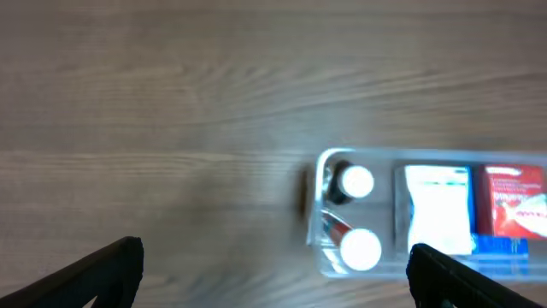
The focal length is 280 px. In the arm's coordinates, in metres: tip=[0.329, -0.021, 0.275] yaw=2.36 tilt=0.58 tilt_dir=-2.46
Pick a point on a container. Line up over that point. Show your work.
Container: at (367, 213)
Going straight down, the gripper lands at: (259, 204)
Offset right in the picture ~ 0.150 m
Offset up in the picture ~ -0.012 m
Picture right, in the arm's axes = (cos(yaw), sin(yaw)) = (cos(2.36), sin(2.36)) = (-0.710, 0.704)
Picture up, in the arm's axes = (-sin(yaw), cos(yaw)) = (-0.704, -0.710)
Move = offset right * picture right + offset up * picture up = 0.150 * (-0.710, 0.704) + (-0.012) * (-0.704, -0.710) = (-0.098, 0.114) m
Target = tip + move = (0.329, -0.021) + (-0.098, 0.114) = (0.231, 0.093) m
Length of the move = sqrt((-0.098)**2 + 0.114**2) = 0.150 m
Lined up before the move (within 0.02 m)? 0.150 >= 0.02, so no
